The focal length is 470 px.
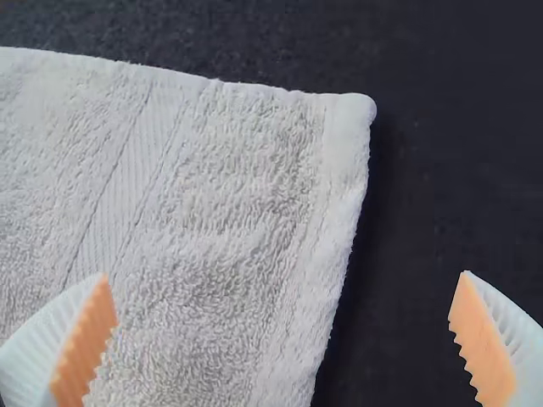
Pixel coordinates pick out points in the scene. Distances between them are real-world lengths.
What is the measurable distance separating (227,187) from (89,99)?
73mm

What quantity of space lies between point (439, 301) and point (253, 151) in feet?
0.256

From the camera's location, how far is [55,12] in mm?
200

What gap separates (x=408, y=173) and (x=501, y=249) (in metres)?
0.042

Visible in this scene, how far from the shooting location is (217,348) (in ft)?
0.436

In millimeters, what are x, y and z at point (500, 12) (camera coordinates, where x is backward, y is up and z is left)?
(-185, 100, -110)

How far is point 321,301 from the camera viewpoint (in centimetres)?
13.5

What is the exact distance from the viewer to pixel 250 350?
133 millimetres

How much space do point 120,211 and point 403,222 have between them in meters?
0.093

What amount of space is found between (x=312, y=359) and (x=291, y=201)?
5.0 cm

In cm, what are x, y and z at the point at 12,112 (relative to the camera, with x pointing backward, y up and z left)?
(-17.3, 4.6, 12.0)

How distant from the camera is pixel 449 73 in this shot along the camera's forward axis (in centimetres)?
17.0

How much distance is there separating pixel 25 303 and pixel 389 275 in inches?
4.91

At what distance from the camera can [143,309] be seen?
0.445ft

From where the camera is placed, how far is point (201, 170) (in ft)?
0.505

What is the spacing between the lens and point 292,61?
176mm

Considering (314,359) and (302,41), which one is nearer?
(314,359)

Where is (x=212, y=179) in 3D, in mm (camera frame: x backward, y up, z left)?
(-152, 11, 21)

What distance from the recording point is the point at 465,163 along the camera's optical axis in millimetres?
154
